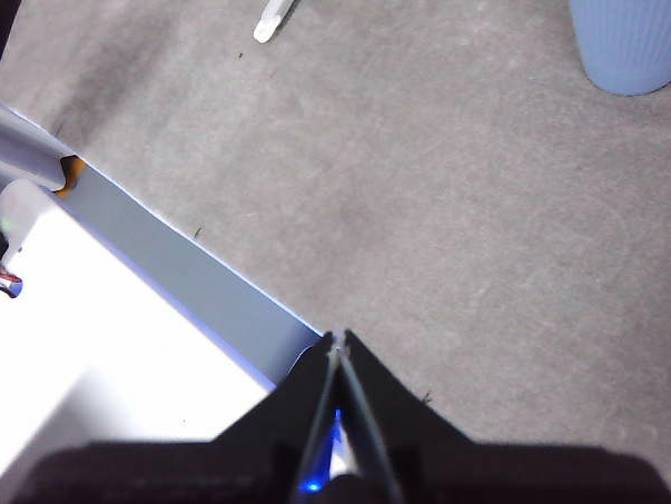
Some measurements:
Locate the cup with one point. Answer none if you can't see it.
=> x=630, y=32
